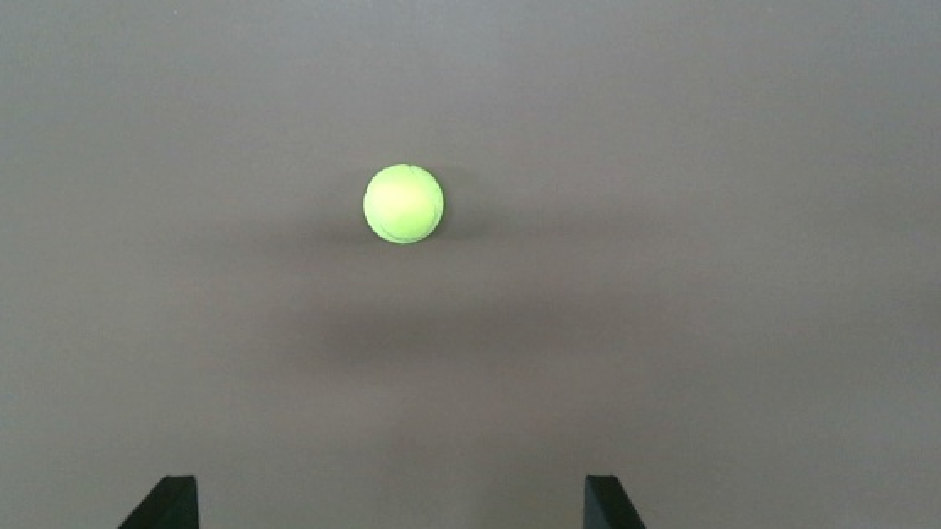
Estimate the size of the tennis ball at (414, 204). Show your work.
Physical size ~ 6.8 cm
Edges: (362, 204), (445, 204)
Size in pixels = 445 - 362 = 83 px
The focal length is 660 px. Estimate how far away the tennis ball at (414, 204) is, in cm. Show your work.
Distance = focal length * physical size / size in pixels = 660 * 6.8 / 83 = 54.1 cm
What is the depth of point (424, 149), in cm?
56.5
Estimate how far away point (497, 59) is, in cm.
54.5
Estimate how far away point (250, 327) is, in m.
0.607
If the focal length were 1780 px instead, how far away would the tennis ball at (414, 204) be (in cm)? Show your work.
Distance = focal length * physical size / size in pixels = 1780 * 6.8 / 83 = 145.8 cm
